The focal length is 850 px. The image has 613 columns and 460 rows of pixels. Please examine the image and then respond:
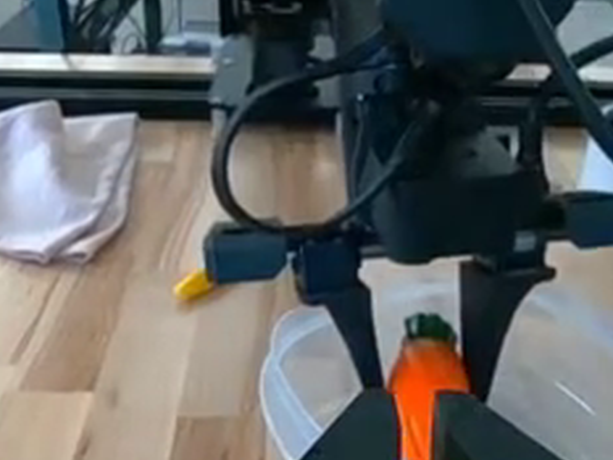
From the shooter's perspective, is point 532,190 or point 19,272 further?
point 19,272

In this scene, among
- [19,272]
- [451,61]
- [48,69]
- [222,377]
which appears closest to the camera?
[451,61]

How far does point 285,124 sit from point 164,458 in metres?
0.416

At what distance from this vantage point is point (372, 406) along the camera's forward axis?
9.8 cm

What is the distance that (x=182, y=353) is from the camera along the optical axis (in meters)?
0.452

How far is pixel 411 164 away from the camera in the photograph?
32.0cm

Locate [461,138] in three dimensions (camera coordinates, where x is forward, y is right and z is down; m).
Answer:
(0.329, 0.060, -0.035)

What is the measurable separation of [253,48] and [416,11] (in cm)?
49.4

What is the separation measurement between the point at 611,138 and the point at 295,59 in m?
0.492

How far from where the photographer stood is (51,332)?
1.538 feet

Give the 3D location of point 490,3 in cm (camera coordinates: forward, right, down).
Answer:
(27.9, 6.0, -7.3)

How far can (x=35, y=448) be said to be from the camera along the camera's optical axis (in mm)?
388

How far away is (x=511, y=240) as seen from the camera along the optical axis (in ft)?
1.045

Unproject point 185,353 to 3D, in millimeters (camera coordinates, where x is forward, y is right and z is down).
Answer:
(452, -63, 66)

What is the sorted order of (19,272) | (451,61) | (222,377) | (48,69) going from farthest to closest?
1. (48,69)
2. (19,272)
3. (222,377)
4. (451,61)

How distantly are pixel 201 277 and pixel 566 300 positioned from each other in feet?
0.700

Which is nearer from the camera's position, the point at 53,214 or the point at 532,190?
the point at 532,190

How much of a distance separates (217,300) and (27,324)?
4.13 inches

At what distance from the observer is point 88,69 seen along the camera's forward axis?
829 mm

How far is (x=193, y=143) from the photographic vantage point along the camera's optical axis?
0.707 m

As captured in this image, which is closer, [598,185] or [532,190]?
[532,190]

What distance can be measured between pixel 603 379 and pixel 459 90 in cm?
19.3

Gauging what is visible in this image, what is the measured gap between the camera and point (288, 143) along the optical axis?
711 millimetres
